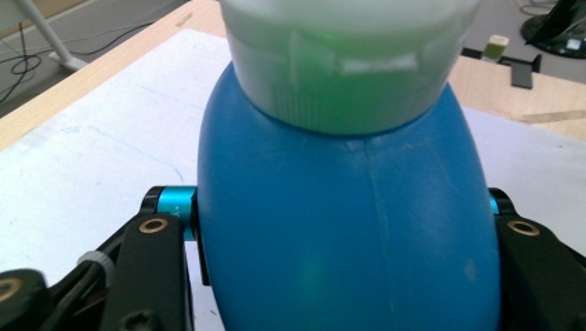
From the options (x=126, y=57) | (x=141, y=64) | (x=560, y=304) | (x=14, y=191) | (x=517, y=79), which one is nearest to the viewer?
(x=560, y=304)

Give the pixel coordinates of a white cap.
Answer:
(346, 62)

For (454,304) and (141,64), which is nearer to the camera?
(454,304)

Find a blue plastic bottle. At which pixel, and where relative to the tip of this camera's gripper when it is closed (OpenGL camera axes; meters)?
[346,228], offset (0.002, -0.006, 0.050)

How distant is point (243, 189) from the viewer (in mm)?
71

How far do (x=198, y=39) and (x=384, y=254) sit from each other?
0.438m

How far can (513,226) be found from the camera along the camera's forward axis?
78mm

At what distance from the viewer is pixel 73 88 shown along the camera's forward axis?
373mm

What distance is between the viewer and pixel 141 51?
0.423 metres

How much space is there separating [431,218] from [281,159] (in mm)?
36

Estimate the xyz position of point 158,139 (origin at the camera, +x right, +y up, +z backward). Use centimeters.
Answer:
(-13.4, 2.6, -29.8)

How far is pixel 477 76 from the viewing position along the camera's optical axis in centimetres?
34.6

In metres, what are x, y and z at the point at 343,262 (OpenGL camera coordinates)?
(0.010, -0.020, -0.062)

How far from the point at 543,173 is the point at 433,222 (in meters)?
0.243

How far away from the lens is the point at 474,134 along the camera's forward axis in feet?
0.882

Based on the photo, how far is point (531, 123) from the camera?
29.4 cm

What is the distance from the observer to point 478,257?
0.216ft

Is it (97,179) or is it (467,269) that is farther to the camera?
(97,179)
